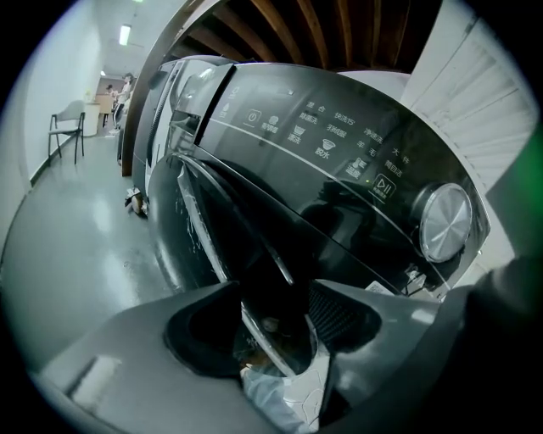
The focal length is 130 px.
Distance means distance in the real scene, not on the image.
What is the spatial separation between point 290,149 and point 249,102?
76 mm

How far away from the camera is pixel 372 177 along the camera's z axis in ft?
0.259

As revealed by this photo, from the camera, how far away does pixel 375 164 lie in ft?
0.248

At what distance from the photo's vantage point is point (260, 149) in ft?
0.367

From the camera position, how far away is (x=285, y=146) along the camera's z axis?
10.1cm

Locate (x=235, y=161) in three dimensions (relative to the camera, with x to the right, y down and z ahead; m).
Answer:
(-0.040, -0.061, 0.128)

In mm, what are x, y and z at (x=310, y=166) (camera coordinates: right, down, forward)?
(30, -42, 96)

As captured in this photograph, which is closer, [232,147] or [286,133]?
[286,133]

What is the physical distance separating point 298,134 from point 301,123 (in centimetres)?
1.0

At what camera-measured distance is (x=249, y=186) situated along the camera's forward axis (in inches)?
4.98

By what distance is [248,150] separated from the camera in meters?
0.118

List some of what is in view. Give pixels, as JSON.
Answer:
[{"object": "control dial", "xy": [444, 222]}]

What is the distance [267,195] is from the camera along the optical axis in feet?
0.390

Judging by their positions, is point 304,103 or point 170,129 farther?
point 170,129

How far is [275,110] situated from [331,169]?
7.5cm

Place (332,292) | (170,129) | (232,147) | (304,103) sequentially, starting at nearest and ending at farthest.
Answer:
(332,292) < (304,103) < (232,147) < (170,129)

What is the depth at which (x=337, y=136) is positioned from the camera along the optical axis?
83 millimetres

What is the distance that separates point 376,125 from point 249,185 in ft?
0.404
